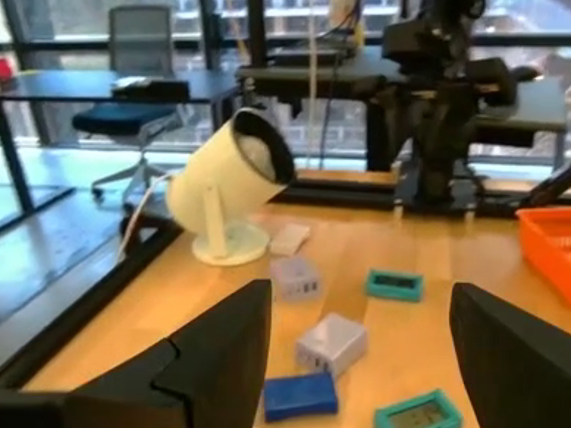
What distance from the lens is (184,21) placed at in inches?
134.42

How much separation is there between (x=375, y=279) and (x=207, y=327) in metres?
0.489

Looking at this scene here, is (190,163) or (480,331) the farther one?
(190,163)

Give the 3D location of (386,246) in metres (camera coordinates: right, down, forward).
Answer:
(0.139, 0.045, 0.643)

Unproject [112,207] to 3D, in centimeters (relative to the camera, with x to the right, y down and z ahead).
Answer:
(-106.4, -4.0, 300.5)

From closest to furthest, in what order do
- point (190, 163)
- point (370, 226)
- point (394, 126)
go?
point (394, 126)
point (190, 163)
point (370, 226)

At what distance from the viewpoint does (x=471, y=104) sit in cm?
51.2

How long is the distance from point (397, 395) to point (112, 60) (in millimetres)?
3088

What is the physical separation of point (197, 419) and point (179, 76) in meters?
2.427

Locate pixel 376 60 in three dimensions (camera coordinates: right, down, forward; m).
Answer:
(0.247, -0.413, 1.272)

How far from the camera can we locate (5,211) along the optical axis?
9.854 feet

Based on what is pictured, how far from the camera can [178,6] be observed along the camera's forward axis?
3.377 metres

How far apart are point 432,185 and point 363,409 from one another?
16.32 inches

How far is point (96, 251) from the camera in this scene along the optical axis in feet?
8.188

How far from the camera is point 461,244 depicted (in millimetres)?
640

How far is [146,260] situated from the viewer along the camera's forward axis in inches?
24.75

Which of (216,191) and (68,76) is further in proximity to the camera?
(68,76)

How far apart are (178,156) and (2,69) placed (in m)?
1.333

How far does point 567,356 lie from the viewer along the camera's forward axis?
6.7 cm

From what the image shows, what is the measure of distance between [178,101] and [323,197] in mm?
1433

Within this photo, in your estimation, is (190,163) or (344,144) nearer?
(190,163)

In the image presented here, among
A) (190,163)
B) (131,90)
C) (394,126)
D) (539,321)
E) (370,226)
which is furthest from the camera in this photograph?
(131,90)

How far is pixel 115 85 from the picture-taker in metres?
2.117
